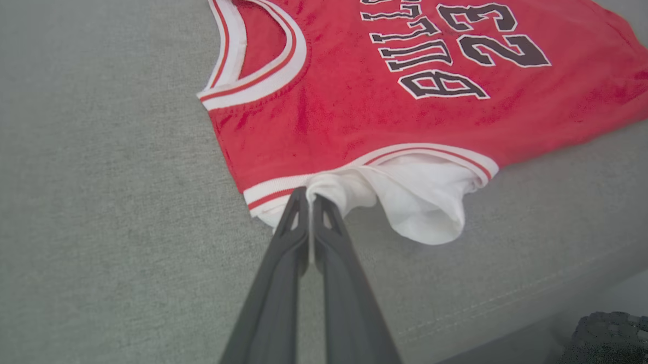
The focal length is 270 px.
[INFO] depth reading for the spot at pixel (548, 277) (millimeters): 182
[INFO] the spot at pixel (286, 129) camera depth (millimeters): 194
[INFO] viewer distance to the spot at pixel (111, 106) (millimeters): 198
[INFO] the spot at pixel (219, 146) camera range (millimeters): 187
[INFO] closest to lens, the spot at pixel (488, 3) or the spot at pixel (143, 202): spot at pixel (143, 202)
[INFO] the spot at pixel (113, 231) distance to camera (millimeters): 163
